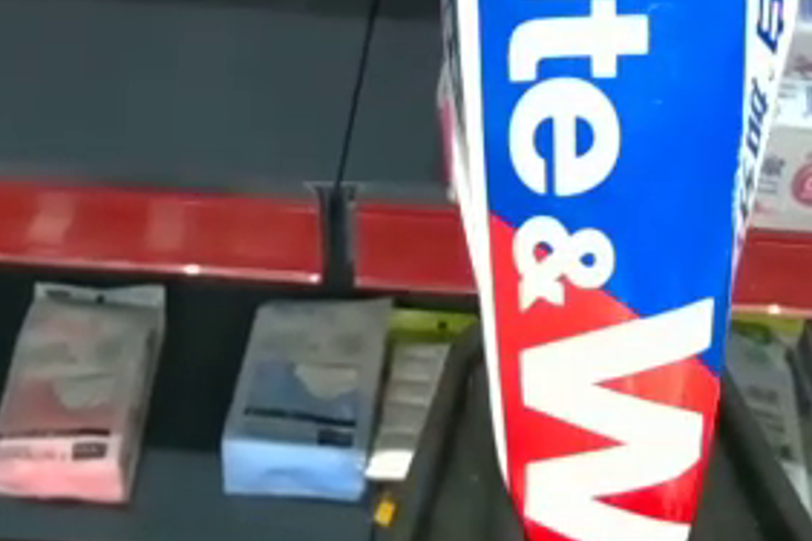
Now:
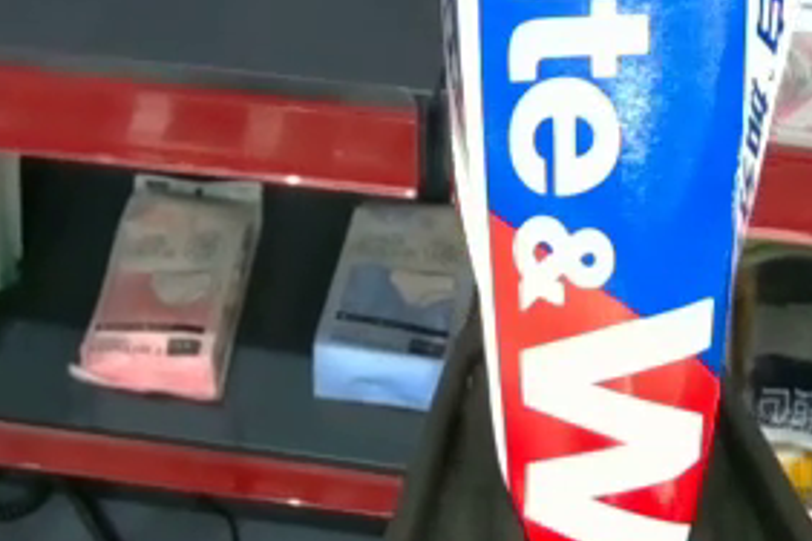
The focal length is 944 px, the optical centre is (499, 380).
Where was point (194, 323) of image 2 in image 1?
[99, 426]
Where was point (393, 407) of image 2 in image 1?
[303, 498]
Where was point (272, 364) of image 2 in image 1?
[179, 463]
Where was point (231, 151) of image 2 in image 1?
[134, 246]
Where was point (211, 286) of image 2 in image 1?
[116, 389]
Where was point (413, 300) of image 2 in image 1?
[320, 393]
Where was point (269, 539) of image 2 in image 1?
out of view
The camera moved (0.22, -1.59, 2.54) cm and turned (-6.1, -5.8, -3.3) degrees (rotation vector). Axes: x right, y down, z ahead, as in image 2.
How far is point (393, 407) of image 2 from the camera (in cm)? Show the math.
Match in image 1: (303, 498)
Lens distortion: small
With the camera's turn undone = (303, 498) rotated by (6.1, 5.8, 3.3) degrees = (399, 387)
Shift in y = 387 - 407 = -20 px
Pixels from centre = 387 - 380 = 7 px
Depth = (focal length · move down - pixels from centre · move ahead) / shift = (944 · (-1.59) - 7 · 2.54) / (-20) = (-1500.96 - 17.78) / (-20) = -1518.74 / (-20) = 75.9 cm
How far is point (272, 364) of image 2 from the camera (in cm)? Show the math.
Match in image 1: (179, 463)
Lens distortion: small
With the camera's turn undone = (179, 463) rotated by (6.1, 5.8, 3.3) degrees = (282, 346)
Shift in y = 346 - 364 = -18 px
Pixels from centre = 346 - 380 = -34 px
Depth = (focal length · move down - pixels from centre · move ahead) / shift = (944 · (-1.59) - (-34) · 2.54) / (-18) = (-1500.96 - (-86.36)) / (-18) = -1414.6 / (-18) = 78.6 cm
